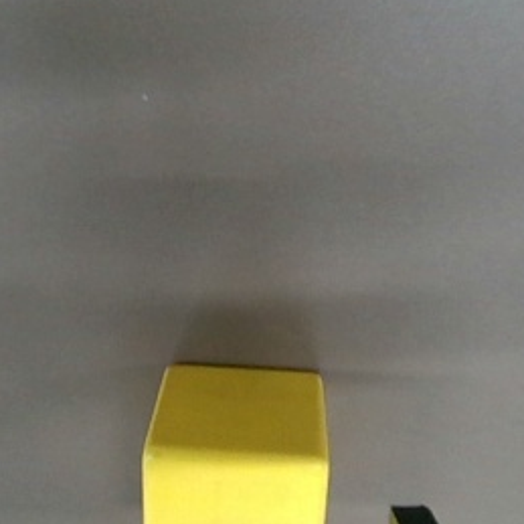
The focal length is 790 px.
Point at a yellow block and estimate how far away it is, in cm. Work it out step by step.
Pixel: (235, 482)
Edge pixels: (143, 477), (328, 489)
Size in the image = sqrt((328 - 143)^2 + (489 - 477)^2) = 185 px
Actual size: about 5.0 cm
Depth = focal length * actual size / size in the image = 790 * 5.0 / 185 = 21.4 cm
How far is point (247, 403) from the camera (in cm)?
23.2
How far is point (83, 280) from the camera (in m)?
0.25
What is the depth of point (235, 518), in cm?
21.3
